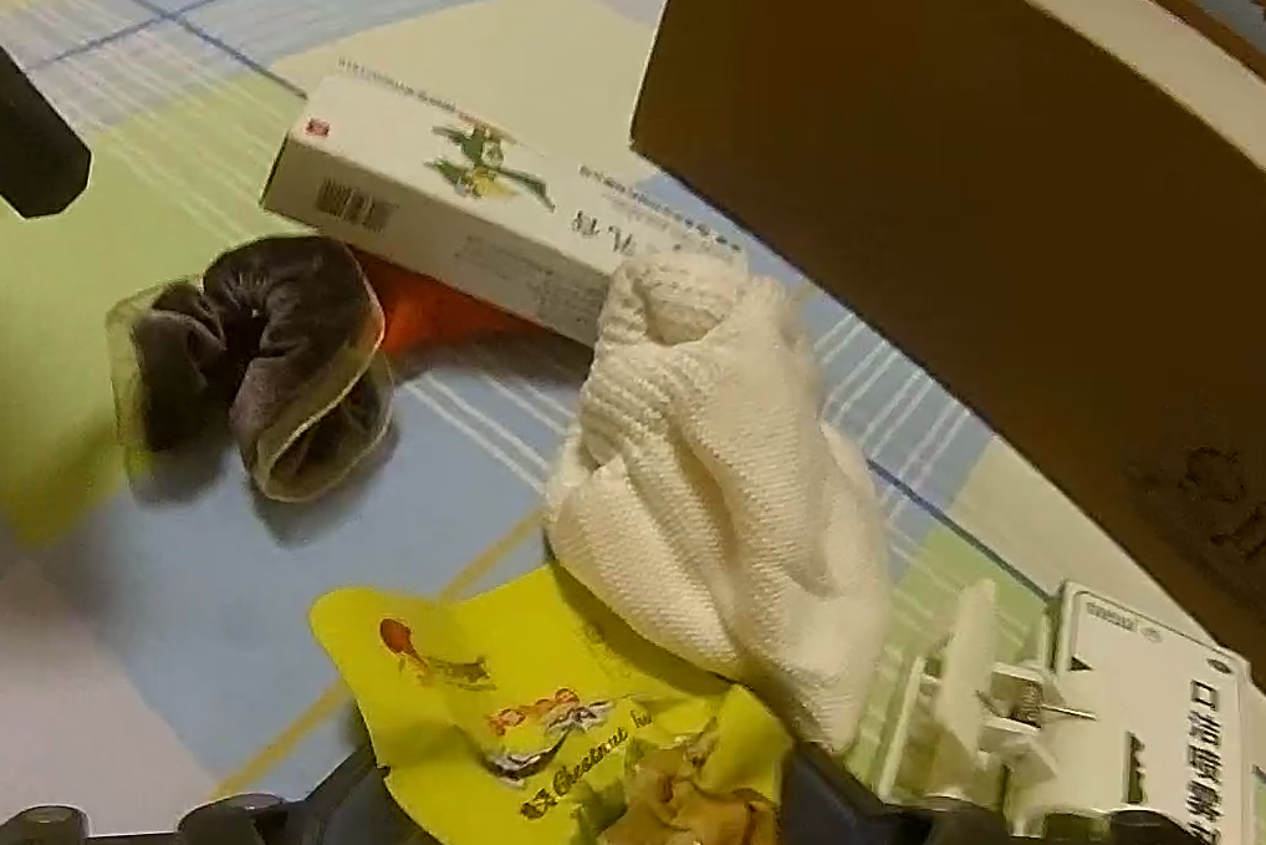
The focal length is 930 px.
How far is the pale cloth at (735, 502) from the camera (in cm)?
17.4
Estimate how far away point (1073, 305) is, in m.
0.225
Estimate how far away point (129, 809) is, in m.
0.146
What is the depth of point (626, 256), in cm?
21.6
